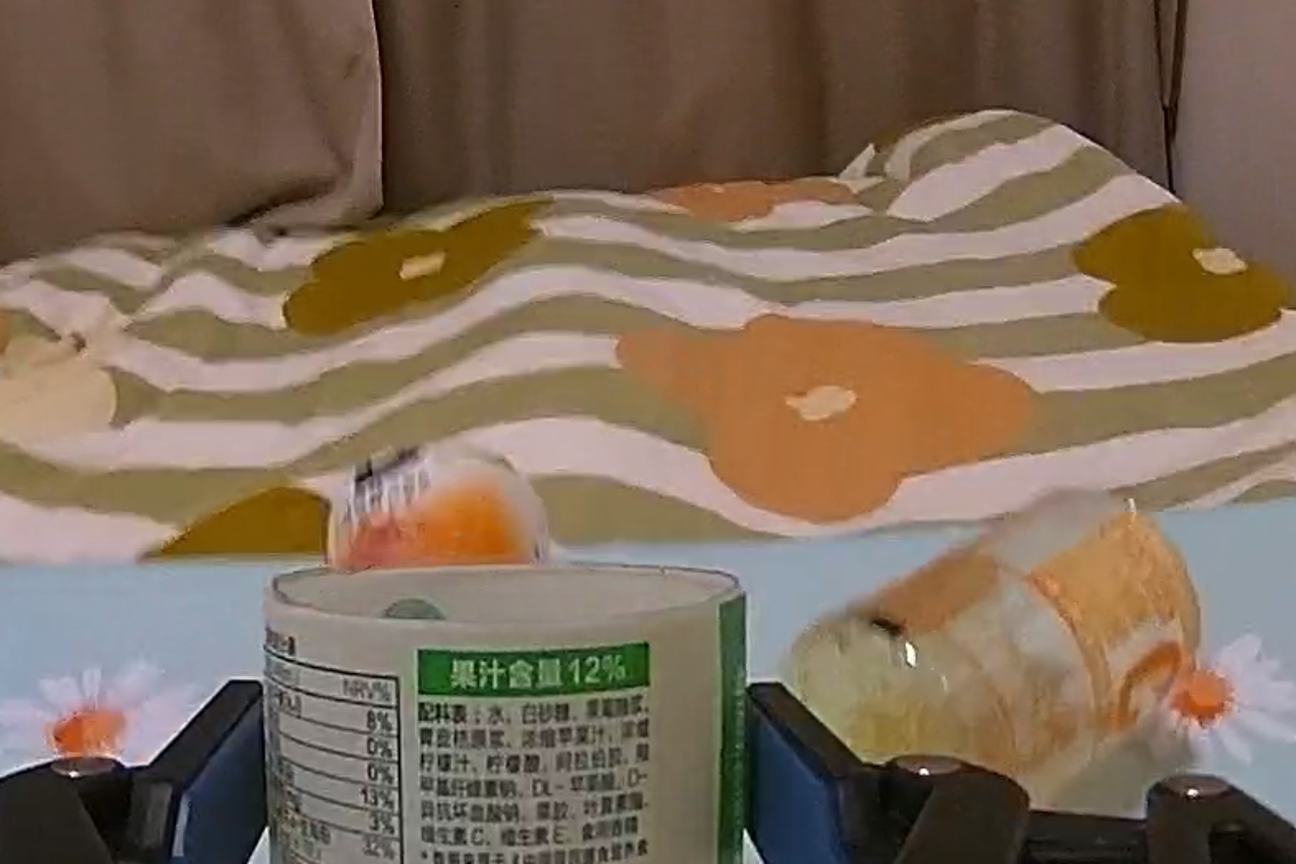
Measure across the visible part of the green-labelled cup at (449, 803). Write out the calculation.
Physical size ≈ 4.9 cm
Opposite edges: (269, 803), (741, 803)
Size in pixels = 741 − 269 = 472 px
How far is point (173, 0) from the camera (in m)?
1.323
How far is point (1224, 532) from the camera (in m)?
0.325
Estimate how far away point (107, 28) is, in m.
1.358
